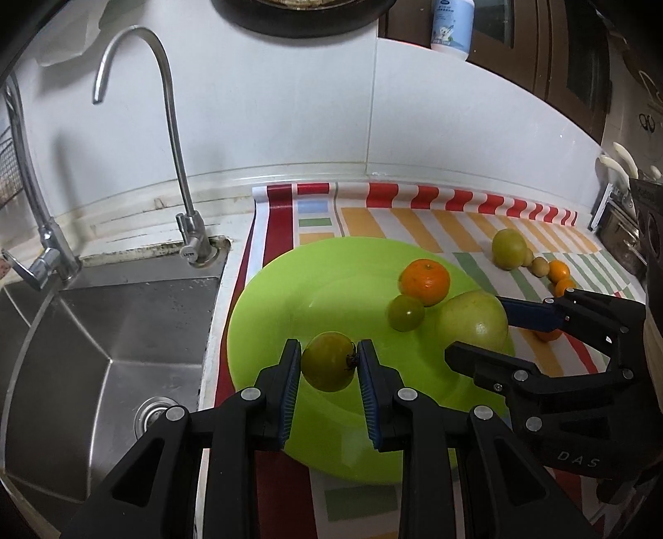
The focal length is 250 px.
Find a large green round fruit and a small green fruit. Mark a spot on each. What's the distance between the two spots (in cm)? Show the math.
Large green round fruit: at (473, 321), depth ~ 12.9 cm
Small green fruit: at (405, 313), depth ~ 17.7 cm
Difference across the image ~ 2.8 cm
Depth difference = 17.7 - 12.9 = 4.8 cm
Distance = sqrt(difference across the image**2 + depth difference**2) = sqrt(2.8**2 + 4.8**2) = 5.6 cm
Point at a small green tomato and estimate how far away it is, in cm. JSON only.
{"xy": [328, 361], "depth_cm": 10.9}
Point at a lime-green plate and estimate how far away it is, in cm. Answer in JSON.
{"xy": [265, 315], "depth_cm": 18.2}
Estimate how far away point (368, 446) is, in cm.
11.8
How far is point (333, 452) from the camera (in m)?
0.113
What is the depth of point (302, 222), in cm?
31.6
